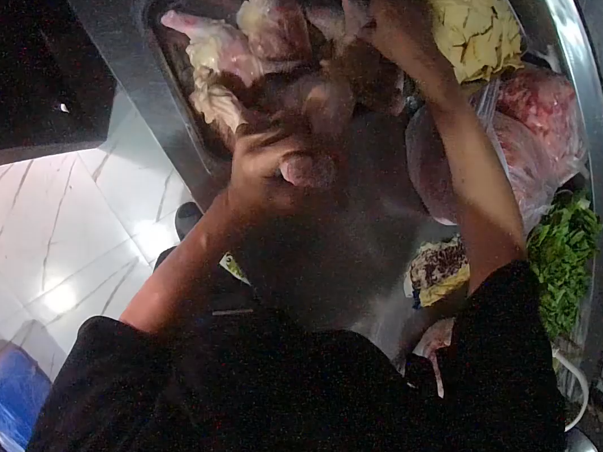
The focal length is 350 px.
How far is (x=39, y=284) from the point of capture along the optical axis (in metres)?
1.129

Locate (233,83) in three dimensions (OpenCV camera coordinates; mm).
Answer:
(-77, -173, 390)

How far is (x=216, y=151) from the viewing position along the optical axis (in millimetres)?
397

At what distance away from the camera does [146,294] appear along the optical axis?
33.6 centimetres

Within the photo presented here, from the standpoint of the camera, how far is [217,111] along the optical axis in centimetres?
34.0

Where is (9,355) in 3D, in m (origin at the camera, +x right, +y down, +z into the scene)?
(-1.288, 0.611, 1.075)

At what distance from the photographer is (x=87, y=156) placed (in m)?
1.064

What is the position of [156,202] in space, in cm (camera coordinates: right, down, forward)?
(-52.6, -8.9, 119.2)

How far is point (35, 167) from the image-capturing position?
3.287 feet

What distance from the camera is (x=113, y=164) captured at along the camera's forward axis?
110.5 cm

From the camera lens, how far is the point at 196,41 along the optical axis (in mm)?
369

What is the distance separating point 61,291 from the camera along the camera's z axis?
1.164 m
